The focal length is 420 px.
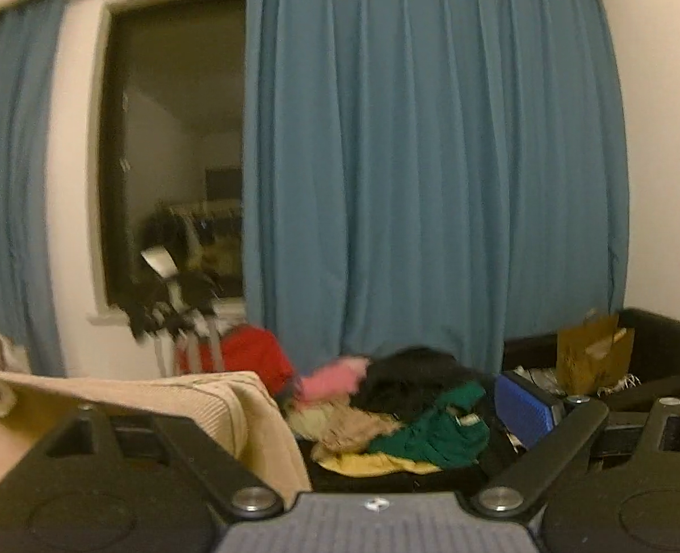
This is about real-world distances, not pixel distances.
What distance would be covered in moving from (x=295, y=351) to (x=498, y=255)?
738 mm

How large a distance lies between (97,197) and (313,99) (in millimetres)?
1027

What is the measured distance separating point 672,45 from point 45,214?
8.924ft

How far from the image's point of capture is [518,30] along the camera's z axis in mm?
1259

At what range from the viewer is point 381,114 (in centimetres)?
125.1

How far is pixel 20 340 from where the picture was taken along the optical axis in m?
1.498

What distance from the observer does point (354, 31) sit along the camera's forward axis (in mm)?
1222

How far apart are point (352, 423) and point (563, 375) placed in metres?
0.807

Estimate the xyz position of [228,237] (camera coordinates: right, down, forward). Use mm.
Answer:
(-434, -150, 1588)

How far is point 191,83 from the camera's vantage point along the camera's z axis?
151.7 centimetres

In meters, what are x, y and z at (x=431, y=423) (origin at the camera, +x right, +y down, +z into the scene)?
(0.265, 0.439, 1.175)

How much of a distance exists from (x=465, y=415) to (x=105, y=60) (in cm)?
200.4

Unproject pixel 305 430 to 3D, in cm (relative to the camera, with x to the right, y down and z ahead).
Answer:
(-11.2, 46.8, 121.9)

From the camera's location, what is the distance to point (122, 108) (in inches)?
59.97

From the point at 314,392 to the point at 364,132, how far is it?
818 millimetres

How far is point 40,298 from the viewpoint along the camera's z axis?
1.541 meters

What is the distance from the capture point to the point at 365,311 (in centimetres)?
132.3

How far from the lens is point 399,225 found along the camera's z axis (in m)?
1.296
